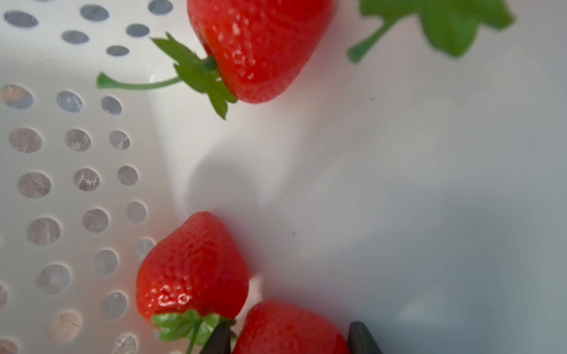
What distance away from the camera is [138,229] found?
4.80 inches

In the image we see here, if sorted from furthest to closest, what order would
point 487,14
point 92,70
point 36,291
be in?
point 92,70 → point 36,291 → point 487,14

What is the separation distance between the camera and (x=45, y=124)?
0.350ft

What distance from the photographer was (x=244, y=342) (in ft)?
0.274

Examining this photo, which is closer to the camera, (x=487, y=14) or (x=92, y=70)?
(x=487, y=14)

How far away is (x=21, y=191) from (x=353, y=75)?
11.4 centimetres

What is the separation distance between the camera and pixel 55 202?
0.103 m

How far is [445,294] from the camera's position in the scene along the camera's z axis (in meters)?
0.081

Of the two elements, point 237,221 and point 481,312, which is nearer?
point 481,312

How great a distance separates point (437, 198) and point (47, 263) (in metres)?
0.123

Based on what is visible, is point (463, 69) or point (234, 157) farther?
point (234, 157)

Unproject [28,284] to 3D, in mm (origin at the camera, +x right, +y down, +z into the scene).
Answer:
(-79, 31, 92)

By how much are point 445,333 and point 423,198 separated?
3.6 cm

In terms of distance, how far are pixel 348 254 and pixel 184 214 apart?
7.9cm

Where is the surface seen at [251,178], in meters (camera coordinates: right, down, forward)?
(-0.012, 0.001, 0.115)

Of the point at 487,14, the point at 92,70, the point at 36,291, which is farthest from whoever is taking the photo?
the point at 92,70

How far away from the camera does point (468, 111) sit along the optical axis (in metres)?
0.074

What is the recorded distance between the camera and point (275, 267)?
11.3 centimetres

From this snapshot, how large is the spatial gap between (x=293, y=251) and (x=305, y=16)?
73 millimetres

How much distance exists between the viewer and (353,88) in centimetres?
9.0

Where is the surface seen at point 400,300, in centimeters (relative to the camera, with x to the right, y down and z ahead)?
(3.6, 3.5, 8.8)

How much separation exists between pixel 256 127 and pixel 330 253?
0.168 feet

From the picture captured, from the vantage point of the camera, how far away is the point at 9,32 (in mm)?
99
